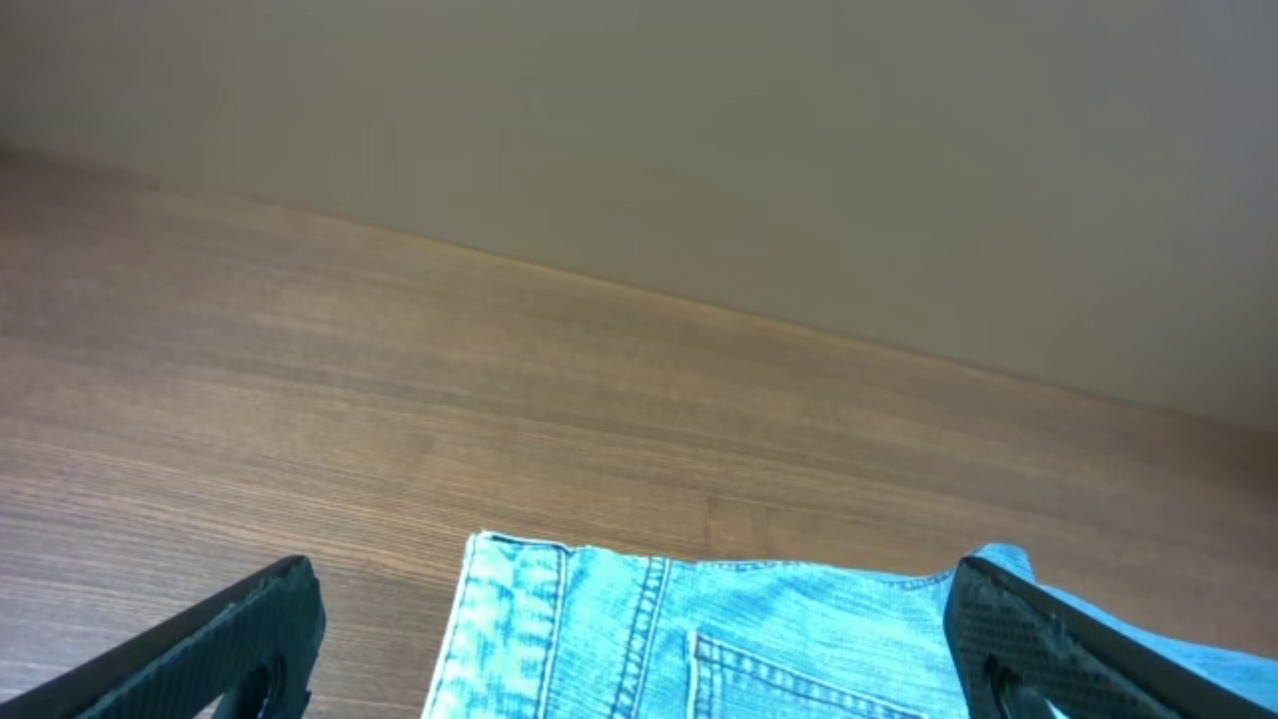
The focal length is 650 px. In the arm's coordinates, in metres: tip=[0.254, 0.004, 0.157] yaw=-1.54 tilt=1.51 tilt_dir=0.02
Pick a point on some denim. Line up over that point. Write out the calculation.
Denim: pixel (596, 632)
Spot straight below the gripper: below the image
Offset right in the image ≈ 0.022 m
Offset up in the image ≈ 0.123 m
Image right, in the arm's axes = (cos(yaw), sin(yaw)) = (cos(-1.54), sin(-1.54)) = (0.031, -1.000)
Image up, in the arm's axes = (-sin(yaw), cos(yaw)) = (1.000, 0.031)
Move = offset right · image right + offset up · image up = 0.022 · (0.031, -1.000) + 0.123 · (1.000, 0.031) = (0.124, -0.018) m
New position = tip + move = (0.254, 0.004) + (0.124, -0.018) = (0.378, -0.014) m
Distance to move = √(0.124² + (-0.018)²) = 0.125 m
Lined up to begin with (within 0.02 m)? 0.125 ≥ 0.02, so no
